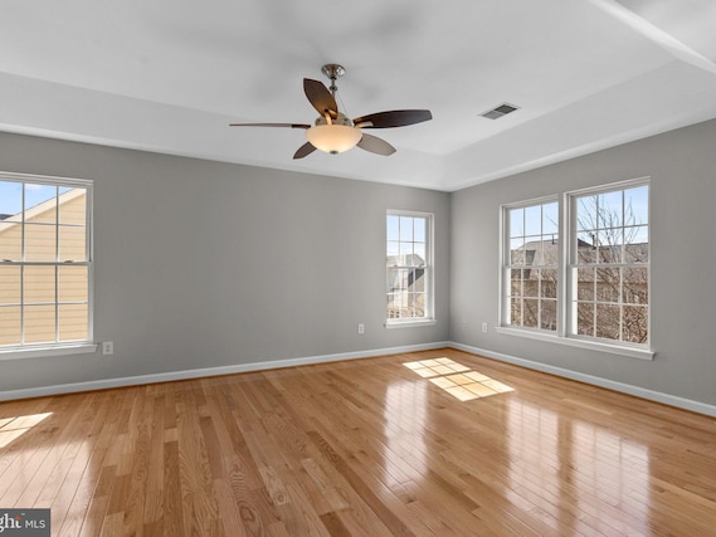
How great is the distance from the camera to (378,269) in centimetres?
540

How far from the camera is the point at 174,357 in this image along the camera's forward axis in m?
4.22

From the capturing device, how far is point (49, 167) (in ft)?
12.2

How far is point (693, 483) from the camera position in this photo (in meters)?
2.11

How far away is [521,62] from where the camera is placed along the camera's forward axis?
2946mm

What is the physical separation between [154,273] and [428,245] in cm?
382

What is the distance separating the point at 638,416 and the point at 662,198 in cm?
200

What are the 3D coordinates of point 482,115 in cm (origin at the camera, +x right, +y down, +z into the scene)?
(134, -165, 401)

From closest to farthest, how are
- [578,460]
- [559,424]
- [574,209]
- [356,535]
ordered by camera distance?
[356,535] → [578,460] → [559,424] → [574,209]

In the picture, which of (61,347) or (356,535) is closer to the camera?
(356,535)

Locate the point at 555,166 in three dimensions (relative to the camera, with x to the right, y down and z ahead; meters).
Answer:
(2.36, -1.22, 4.42)

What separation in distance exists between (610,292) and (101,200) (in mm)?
5434

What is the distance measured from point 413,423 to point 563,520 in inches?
52.1

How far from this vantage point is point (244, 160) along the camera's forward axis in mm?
4402

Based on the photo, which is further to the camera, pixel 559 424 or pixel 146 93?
pixel 146 93

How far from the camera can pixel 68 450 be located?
8.50 feet

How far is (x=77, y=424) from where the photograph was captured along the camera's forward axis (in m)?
3.03

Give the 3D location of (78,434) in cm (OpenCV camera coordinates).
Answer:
(-209, 124, 285)

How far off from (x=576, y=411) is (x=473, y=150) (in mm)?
3344

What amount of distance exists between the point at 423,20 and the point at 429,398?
314cm

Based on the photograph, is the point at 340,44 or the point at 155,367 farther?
the point at 155,367

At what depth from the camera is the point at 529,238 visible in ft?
16.0

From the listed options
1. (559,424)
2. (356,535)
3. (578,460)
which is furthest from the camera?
(559,424)
